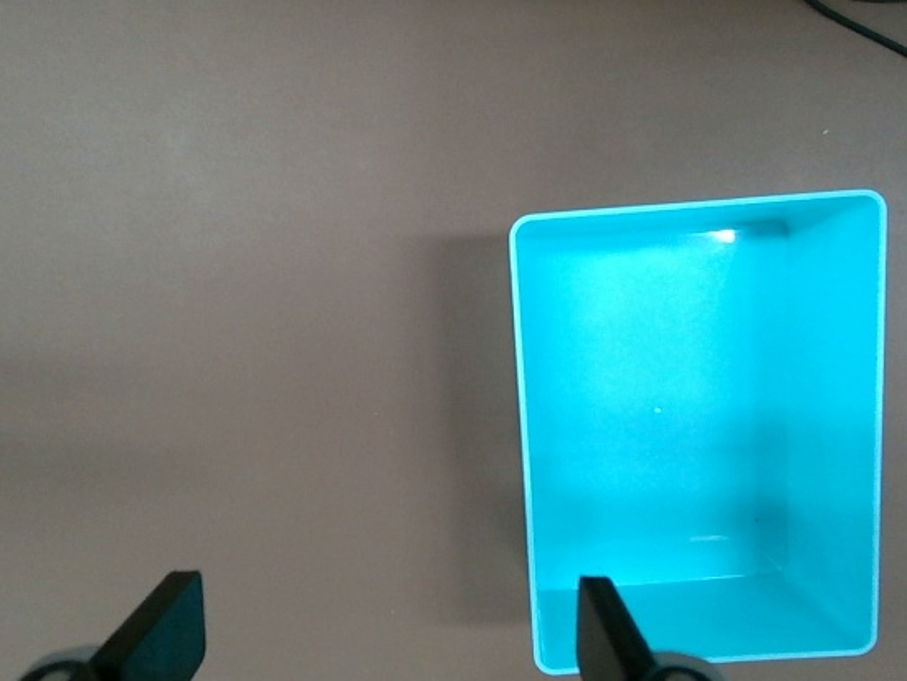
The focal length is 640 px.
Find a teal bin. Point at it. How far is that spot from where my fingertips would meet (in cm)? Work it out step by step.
Where the fingertips would meet: pixel (396, 590), depth ~ 16.4 cm
Teal bin: pixel (701, 339), depth ~ 51.2 cm
Forward = object depth - fingertip depth = 51.2 - 16.4 = 34.8 cm
Right of the fingertips ~ 22.2 cm
Down from the fingertips ~ -7.4 cm
Straight-line distance = sqrt(forward**2 + right**2 + down**2) = sqrt(34.8**2 + 22.2**2 + (-7.4)**2) = 41.9 cm
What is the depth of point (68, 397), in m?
0.526
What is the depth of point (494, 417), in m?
0.524
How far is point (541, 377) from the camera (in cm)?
51.7
